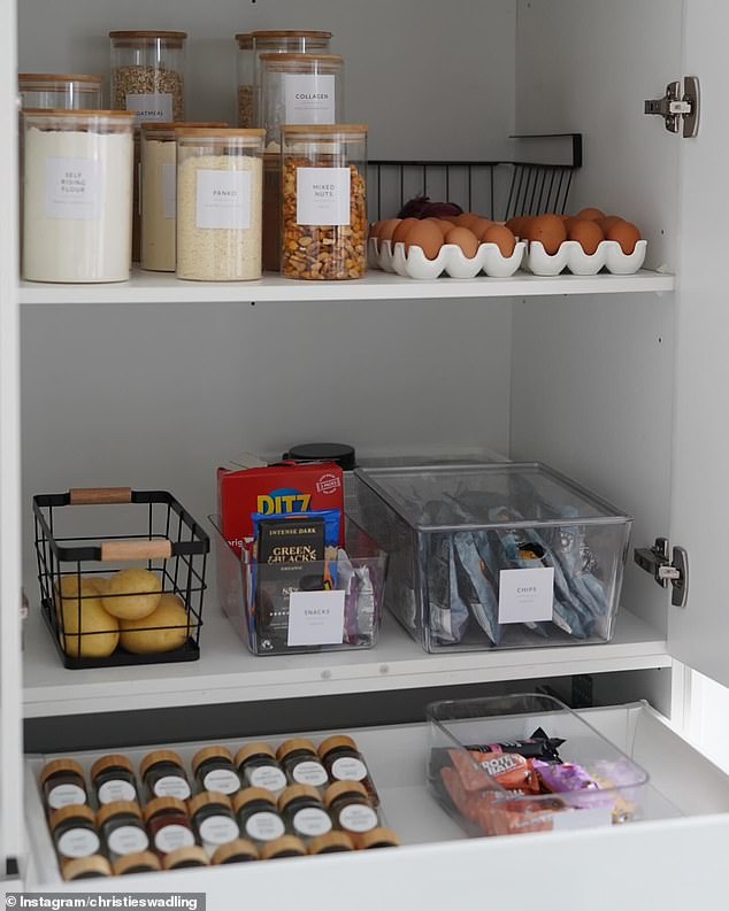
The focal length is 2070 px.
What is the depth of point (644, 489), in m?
2.467
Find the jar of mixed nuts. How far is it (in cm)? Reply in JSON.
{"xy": [324, 202], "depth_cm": 227.8}
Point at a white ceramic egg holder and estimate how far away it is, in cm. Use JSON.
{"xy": [444, 261], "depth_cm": 232.4}
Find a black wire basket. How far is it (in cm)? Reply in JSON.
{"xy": [135, 581], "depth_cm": 234.5}
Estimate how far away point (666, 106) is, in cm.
231.2
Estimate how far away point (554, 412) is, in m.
2.715
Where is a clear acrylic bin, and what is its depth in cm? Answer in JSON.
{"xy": [496, 554], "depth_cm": 239.8}
